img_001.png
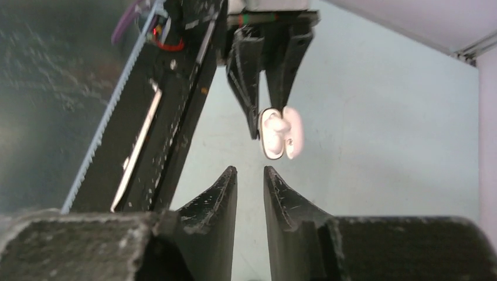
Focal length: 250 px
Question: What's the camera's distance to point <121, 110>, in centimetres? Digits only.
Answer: 46.2

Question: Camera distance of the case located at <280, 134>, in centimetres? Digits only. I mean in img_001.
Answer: 25.2

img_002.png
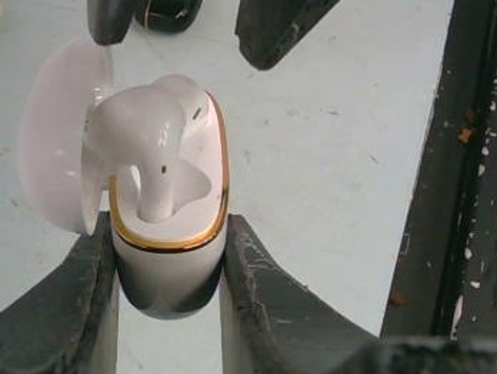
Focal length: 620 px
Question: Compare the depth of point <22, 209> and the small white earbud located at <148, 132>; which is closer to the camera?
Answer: small white earbud located at <148, 132>

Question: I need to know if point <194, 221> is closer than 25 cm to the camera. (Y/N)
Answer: Y

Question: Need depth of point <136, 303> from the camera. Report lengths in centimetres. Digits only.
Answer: 12.0

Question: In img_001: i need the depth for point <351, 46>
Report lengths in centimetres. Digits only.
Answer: 63.0

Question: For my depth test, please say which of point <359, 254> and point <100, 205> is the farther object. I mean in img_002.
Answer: point <359, 254>

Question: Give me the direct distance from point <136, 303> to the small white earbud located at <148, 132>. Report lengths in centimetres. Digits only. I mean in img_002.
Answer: 3.5

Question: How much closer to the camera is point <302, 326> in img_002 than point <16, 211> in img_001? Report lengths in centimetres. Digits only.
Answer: 30.9

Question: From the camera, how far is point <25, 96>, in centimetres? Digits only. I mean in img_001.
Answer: 43.0

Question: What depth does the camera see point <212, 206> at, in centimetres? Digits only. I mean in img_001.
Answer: 8.9

